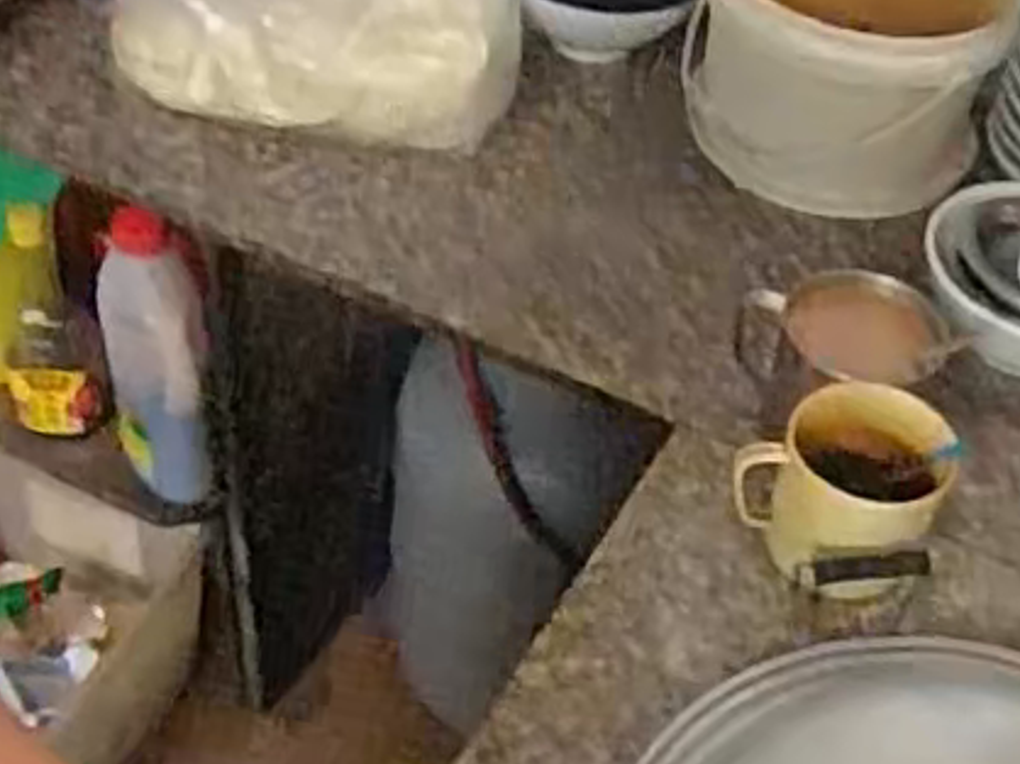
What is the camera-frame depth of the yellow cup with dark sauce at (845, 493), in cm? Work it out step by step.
Opposite edges: (731, 481), (958, 481)
True size across the line of sight ≈ 13.5 cm
Size in the image = 958 - 731 = 227 px
Focal length ≈ 1470 px
Depth = focal length × true size / size in the image = 1470 × 13.5 / 227 = 87.4 cm
